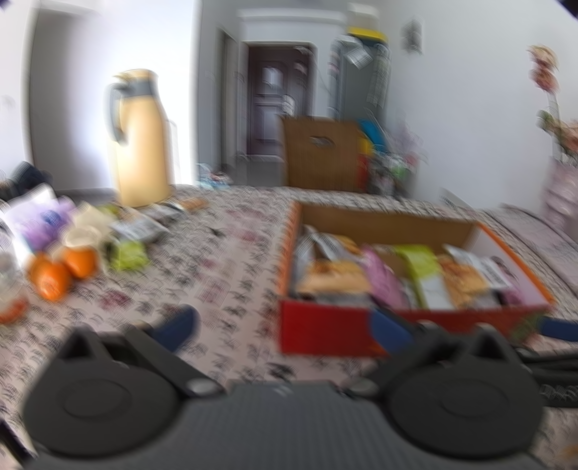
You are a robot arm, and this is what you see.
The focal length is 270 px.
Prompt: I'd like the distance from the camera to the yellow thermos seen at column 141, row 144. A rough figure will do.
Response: 487 millimetres

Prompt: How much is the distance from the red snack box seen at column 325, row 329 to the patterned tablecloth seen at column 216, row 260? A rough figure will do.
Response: 213 millimetres

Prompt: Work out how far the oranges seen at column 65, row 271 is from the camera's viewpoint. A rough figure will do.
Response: 271 millimetres

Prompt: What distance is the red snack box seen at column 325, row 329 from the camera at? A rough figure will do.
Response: 215 millimetres

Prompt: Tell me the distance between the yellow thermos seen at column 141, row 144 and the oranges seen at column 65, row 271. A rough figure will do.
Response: 326 millimetres

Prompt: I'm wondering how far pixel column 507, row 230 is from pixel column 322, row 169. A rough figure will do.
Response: 812 millimetres

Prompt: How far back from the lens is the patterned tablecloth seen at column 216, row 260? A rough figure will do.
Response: 378 millimetres

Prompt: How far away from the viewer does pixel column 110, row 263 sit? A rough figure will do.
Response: 347 millimetres

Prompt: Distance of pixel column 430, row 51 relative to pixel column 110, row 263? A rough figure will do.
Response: 2207 millimetres

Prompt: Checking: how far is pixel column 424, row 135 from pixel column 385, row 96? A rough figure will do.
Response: 1136 millimetres

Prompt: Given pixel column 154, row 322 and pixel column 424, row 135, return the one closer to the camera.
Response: Pixel column 154, row 322

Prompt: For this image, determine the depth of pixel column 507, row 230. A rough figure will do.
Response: 543 millimetres

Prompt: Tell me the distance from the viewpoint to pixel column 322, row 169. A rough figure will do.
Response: 1166 millimetres

